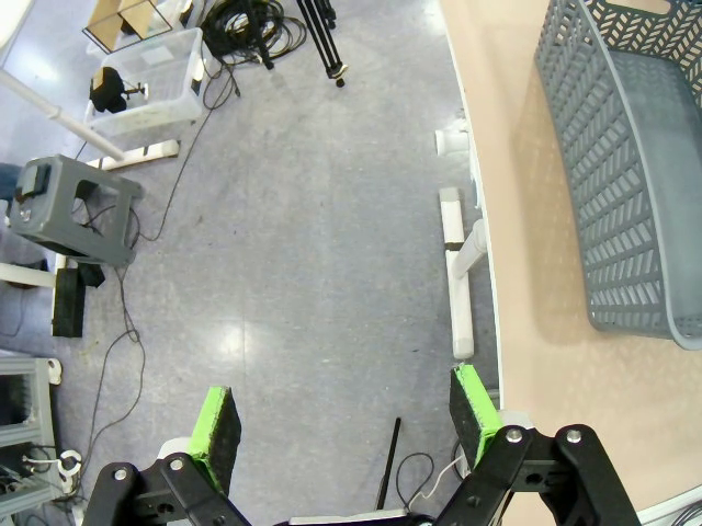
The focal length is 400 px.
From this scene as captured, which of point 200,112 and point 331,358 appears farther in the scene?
point 200,112

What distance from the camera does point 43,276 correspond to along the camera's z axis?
126.2 cm

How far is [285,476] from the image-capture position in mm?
1132

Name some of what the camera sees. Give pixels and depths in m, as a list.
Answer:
- floor [308, 242]: 1.241 m

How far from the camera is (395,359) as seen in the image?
1.144 metres

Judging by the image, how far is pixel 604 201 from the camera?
0.777 ft

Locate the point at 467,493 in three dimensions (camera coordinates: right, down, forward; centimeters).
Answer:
(2.6, 5.0, 7.3)

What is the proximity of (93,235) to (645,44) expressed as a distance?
1449 millimetres

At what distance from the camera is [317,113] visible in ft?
4.309

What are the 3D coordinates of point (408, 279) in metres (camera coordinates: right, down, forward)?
(0.178, 0.046, 1.176)

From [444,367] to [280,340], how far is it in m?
0.507

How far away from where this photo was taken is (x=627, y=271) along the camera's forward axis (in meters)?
0.212

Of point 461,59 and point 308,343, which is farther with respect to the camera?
point 308,343

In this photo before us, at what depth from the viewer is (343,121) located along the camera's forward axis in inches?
50.90

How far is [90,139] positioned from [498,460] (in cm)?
154.6

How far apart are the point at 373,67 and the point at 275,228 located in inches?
26.81

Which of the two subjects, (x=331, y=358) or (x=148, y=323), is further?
(x=148, y=323)

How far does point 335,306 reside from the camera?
119.7cm
